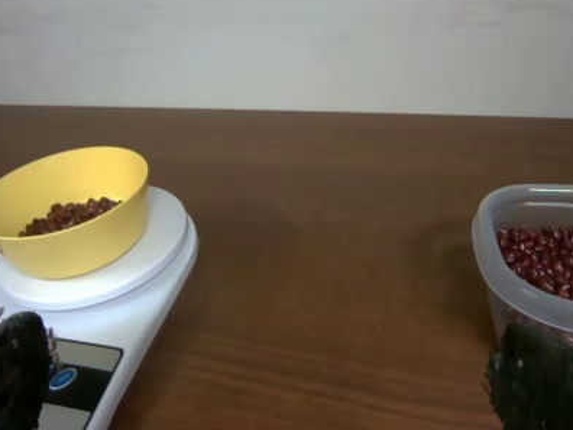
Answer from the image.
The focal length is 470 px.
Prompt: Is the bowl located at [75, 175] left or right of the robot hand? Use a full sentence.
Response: To reach the bowl located at [75, 175], the hand has to go left.

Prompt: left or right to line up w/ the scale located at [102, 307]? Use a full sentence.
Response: Aligning the TCP with the scale located at [102, 307] requires a shift to the left.

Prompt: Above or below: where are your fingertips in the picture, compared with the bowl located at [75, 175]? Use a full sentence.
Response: The fingertips appear below the bowl located at [75, 175] in the picture.

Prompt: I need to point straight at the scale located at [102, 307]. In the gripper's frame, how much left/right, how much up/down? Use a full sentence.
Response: To center the scale located at [102, 307] on the tool axis, the gripper moves 4.6 in left and 5.5 in down.

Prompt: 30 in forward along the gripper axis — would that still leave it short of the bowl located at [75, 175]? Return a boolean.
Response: false

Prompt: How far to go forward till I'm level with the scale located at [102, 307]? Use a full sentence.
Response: The forward distance from the fingertips along the tool axis to the scale located at [102, 307] is 6.7 in.

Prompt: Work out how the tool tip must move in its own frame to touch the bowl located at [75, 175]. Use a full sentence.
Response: The TCP reaches the bowl located at [75, 175] after a tool-frame translation of 6.6 in left, 3.7 in down and 10.8 in forward.

